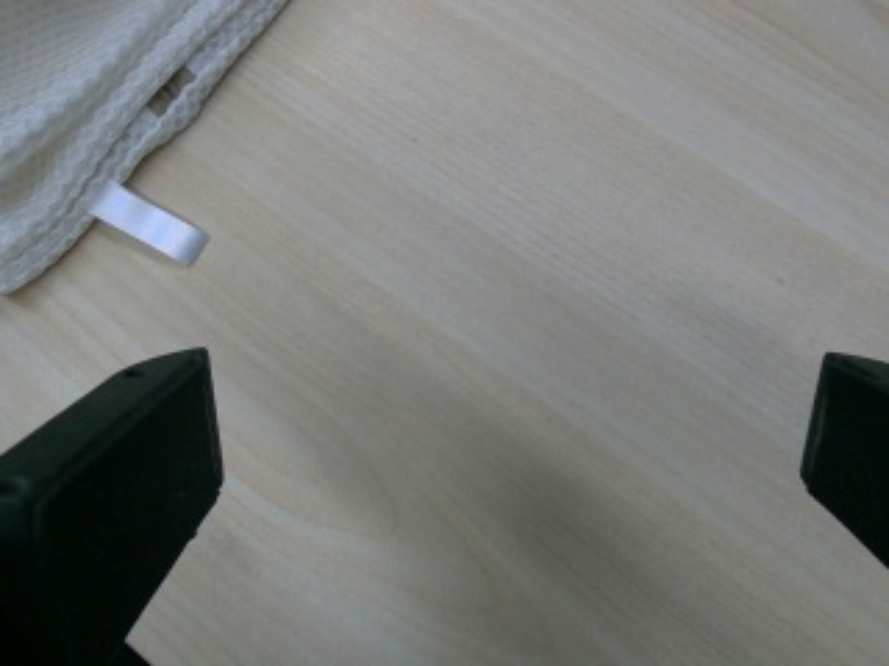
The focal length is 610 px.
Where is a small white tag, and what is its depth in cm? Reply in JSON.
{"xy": [154, 223], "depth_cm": 16.8}
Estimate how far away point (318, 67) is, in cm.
17.7
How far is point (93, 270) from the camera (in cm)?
17.0
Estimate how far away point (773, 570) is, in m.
0.145
